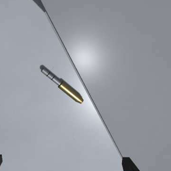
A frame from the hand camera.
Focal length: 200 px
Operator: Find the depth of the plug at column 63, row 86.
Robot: I'd say 24.7 centimeters.
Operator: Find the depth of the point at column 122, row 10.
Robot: I'd say 111.8 centimeters.
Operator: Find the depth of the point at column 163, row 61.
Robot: I'd say 126.1 centimeters.
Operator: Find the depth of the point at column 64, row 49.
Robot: I'd say 24.3 centimeters.
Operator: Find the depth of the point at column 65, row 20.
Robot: I'd say 109.3 centimeters.
